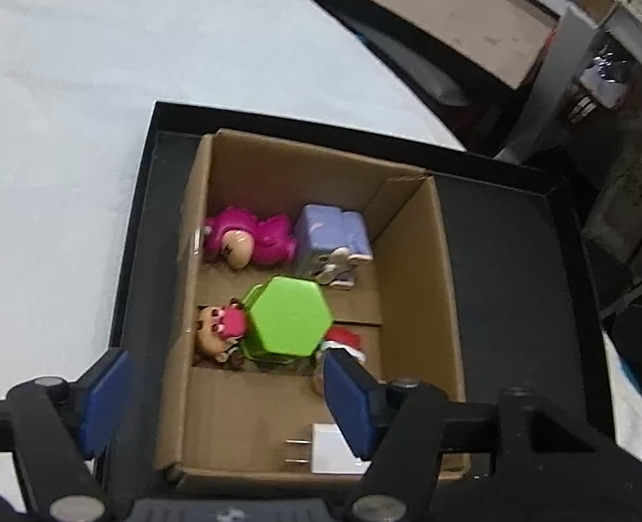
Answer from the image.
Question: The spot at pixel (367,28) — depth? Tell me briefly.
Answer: Roughly 632 millimeters.

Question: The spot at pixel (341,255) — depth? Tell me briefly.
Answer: Roughly 352 millimeters.

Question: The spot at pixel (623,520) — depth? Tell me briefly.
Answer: Roughly 56 millimeters.

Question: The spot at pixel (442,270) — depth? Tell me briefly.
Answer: Roughly 314 millimeters.

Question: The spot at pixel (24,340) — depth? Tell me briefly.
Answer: Roughly 299 millimeters.

